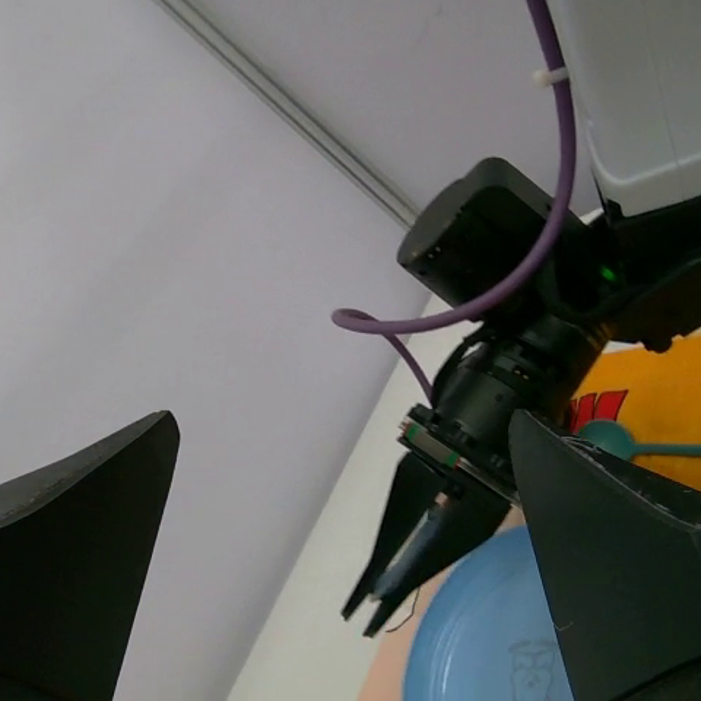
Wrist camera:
The Euclidean distance from the gripper fingertips to the blue plate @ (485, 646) is 33.5 cm.
The Euclidean distance from the gripper fingertips to the spoon is 34.0 cm.
